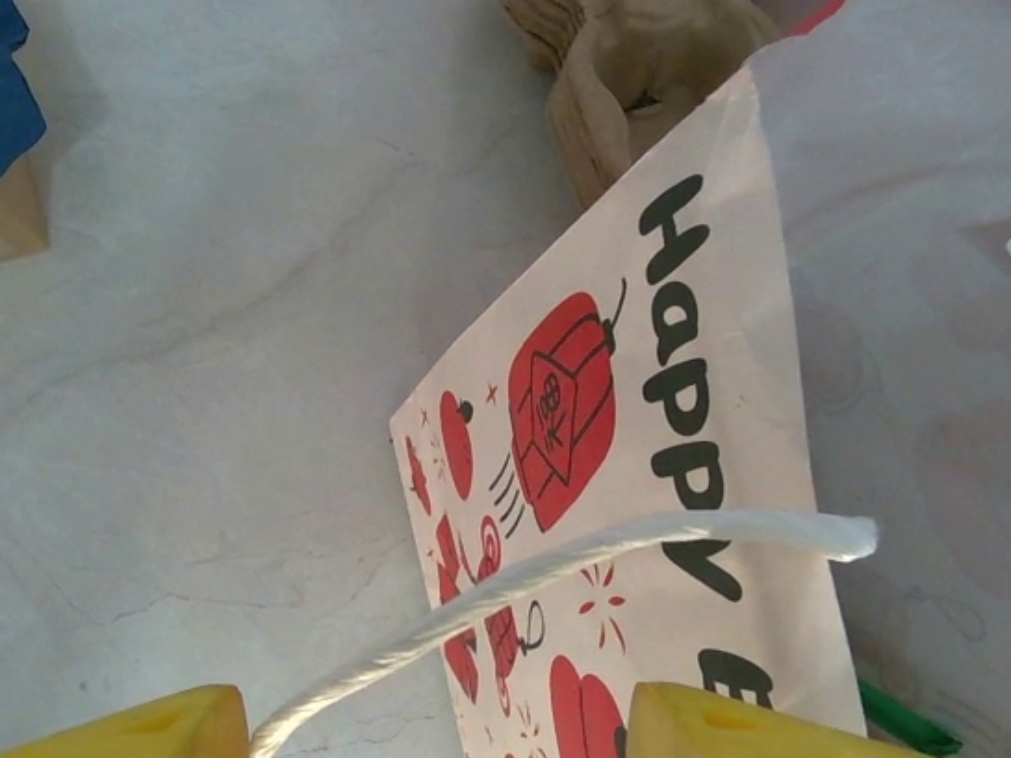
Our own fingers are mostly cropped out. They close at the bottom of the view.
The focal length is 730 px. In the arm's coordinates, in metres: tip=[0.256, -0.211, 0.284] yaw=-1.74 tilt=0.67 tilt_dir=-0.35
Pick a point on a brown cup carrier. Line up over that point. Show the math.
Brown cup carrier: pixel (637, 63)
Where the gripper would land: (359, 632)
Gap right in the picture ≈ 0.127 m
Gap up in the picture ≈ 0.263 m
Picture right, in the arm's axes = (cos(yaw), sin(yaw)) = (cos(-1.74), sin(-1.74)) = (-0.168, -0.986)
Picture up, in the arm's axes = (-sin(yaw), cos(yaw)) = (0.986, -0.168)
Move = gap right · picture right + gap up · picture up = 0.127 · (-0.168, -0.986) + 0.263 · (0.986, -0.168) = (0.238, -0.169) m
New position = tip + move = (0.256, -0.211) + (0.238, -0.169) = (0.494, -0.380) m
Length of the move = √(0.238² + (-0.169)²) = 0.292 m
Lined up before the move (within 0.02 m)? 0.292 ≥ 0.02, so no
